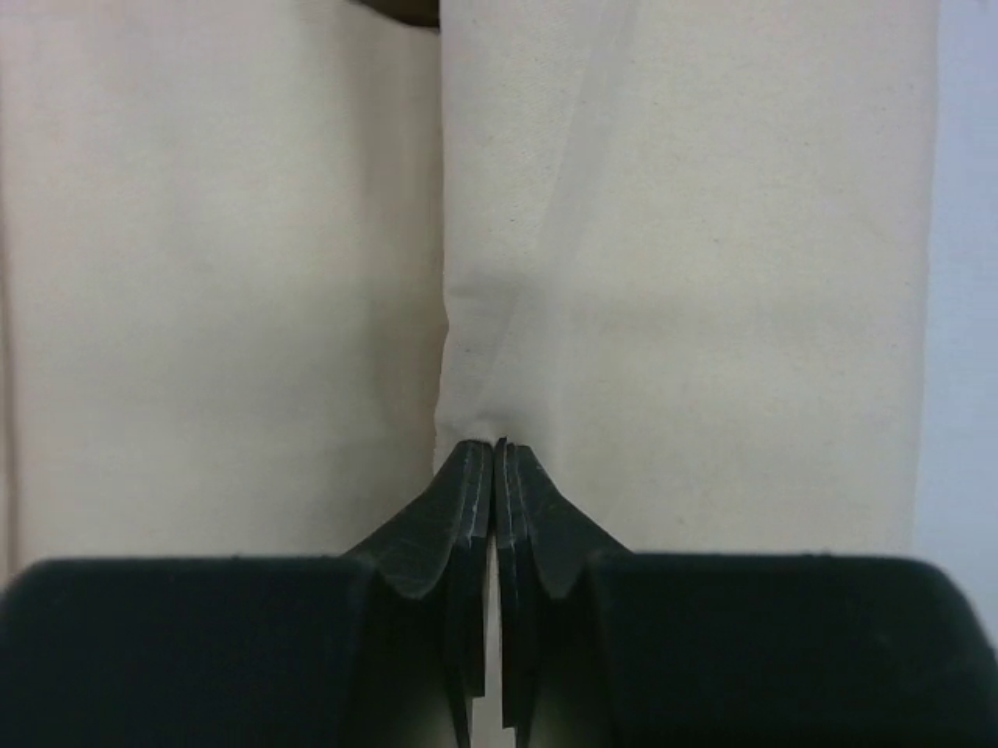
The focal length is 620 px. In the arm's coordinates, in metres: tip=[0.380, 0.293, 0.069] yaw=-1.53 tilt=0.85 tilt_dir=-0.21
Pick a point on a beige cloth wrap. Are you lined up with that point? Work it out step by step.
Beige cloth wrap: pixel (702, 234)
Spot straight below the gripper: (444, 423)
Gap right in the image ~ 0.079 m
Gap up in the image ~ 0.060 m
Image right, in the arm's axes = (cos(yaw), sin(yaw)) = (cos(-1.53), sin(-1.53)) = (0.041, -0.999)
Image up, in the arm's axes = (-sin(yaw), cos(yaw)) = (0.999, 0.041)
Move = gap right * image right + gap up * image up = 0.079 * (0.041, -0.999) + 0.060 * (0.999, 0.041) = (0.063, -0.076) m
New position = tip + move = (0.380, 0.293) + (0.063, -0.076) = (0.443, 0.217) m
Length of the move = sqrt(0.063**2 + (-0.076)**2) = 0.099 m
Lined up (within 0.02 m)? 0.099 >= 0.02, so no
